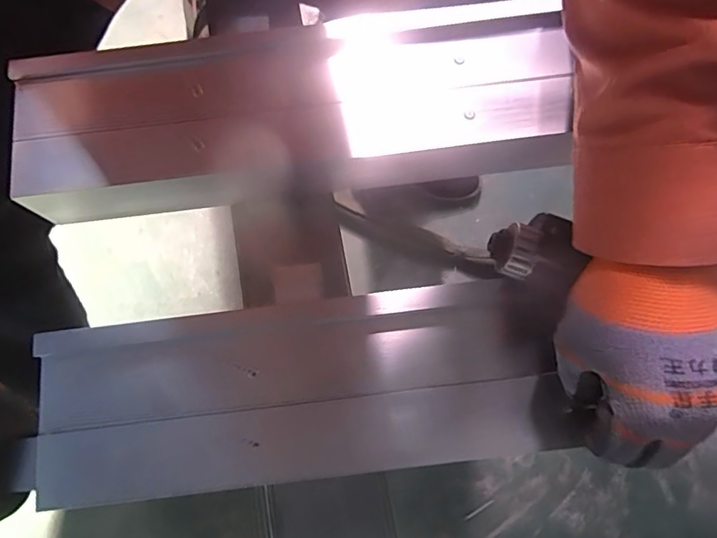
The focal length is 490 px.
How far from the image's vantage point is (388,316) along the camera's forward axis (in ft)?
1.189

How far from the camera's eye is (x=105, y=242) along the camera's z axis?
3.089 ft

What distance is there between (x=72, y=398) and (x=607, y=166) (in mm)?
378

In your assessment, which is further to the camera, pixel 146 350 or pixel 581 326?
pixel 146 350

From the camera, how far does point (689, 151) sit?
0.796ft

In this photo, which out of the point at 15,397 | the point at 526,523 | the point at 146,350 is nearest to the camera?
the point at 146,350

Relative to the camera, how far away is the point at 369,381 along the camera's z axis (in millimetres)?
355

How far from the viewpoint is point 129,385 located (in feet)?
1.147

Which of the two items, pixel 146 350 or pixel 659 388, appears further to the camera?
pixel 146 350

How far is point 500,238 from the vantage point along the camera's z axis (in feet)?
1.107

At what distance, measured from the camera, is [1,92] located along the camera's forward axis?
41.0 cm

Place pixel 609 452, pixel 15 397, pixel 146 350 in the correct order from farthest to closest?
pixel 15 397 → pixel 146 350 → pixel 609 452

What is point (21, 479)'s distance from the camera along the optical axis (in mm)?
383

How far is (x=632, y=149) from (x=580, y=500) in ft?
2.674

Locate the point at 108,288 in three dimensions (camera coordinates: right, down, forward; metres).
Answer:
(-0.487, 0.037, 0.933)

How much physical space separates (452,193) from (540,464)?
1.708ft

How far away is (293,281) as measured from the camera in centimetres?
40.8

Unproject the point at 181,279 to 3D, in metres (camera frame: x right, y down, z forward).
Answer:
(-0.345, 0.020, 0.941)

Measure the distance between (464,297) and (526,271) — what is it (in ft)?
0.167

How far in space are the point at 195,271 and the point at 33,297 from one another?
1.428ft

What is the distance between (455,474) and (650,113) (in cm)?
76.6

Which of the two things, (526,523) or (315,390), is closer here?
(315,390)

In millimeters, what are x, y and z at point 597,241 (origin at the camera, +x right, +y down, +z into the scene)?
(133, -16, 285)
